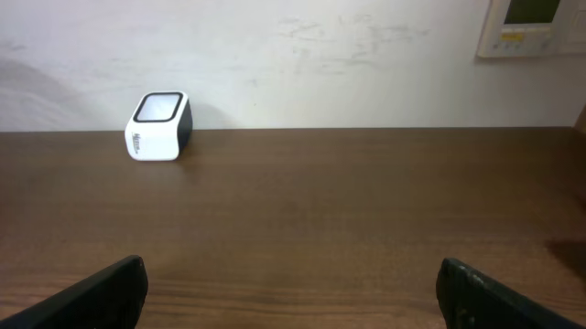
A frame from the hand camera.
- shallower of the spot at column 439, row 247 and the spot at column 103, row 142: the spot at column 439, row 247
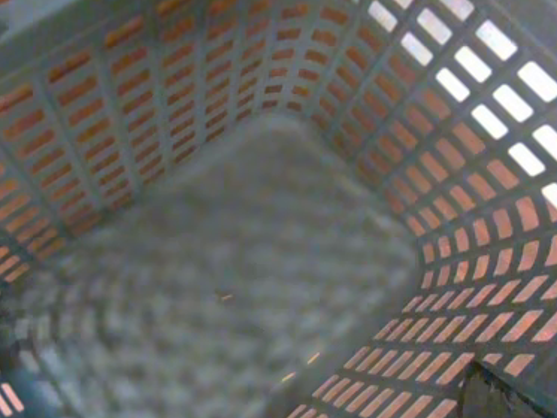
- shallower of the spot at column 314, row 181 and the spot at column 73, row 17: the spot at column 73, row 17
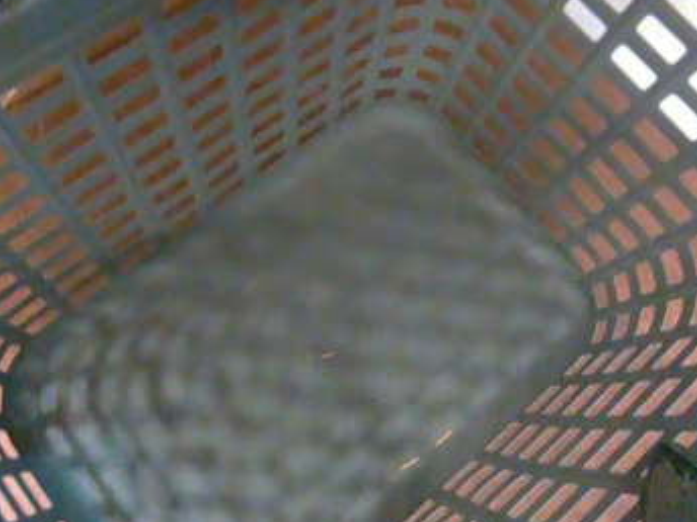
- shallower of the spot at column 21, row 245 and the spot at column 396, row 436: the spot at column 21, row 245
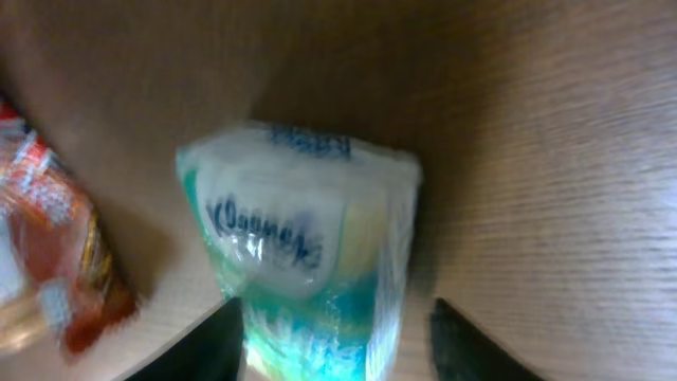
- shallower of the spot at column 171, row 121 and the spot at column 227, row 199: the spot at column 227, row 199
